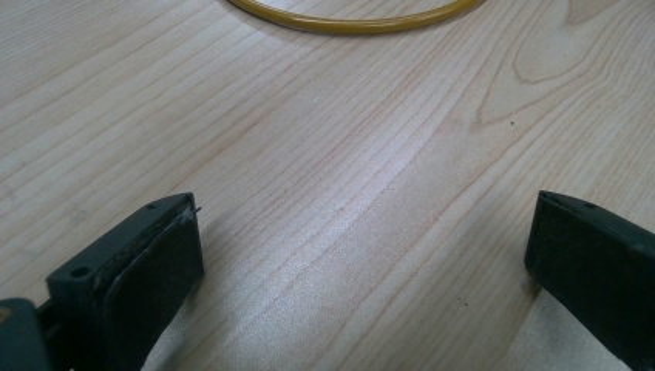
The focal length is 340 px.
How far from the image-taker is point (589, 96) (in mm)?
122

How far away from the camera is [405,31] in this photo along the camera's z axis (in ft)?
0.452

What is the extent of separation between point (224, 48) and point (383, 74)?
0.213 feet

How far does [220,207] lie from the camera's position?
0.105m

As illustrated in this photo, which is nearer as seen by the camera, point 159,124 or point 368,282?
point 368,282

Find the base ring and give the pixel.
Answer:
(356, 23)

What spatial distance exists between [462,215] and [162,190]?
0.095m

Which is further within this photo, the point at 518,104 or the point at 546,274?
the point at 518,104

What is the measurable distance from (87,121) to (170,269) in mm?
83

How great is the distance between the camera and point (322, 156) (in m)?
0.113

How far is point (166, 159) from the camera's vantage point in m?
0.113

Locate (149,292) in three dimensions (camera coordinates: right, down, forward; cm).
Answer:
(-3.5, 2.1, 6.5)

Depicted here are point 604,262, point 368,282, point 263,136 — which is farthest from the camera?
point 263,136

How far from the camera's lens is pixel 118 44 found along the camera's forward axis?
13.7 centimetres

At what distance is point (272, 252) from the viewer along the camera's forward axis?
0.099 metres

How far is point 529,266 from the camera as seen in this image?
93 millimetres

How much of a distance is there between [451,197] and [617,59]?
9.4 cm

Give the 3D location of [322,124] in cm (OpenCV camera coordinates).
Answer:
(-0.2, -2.2, 11.8)
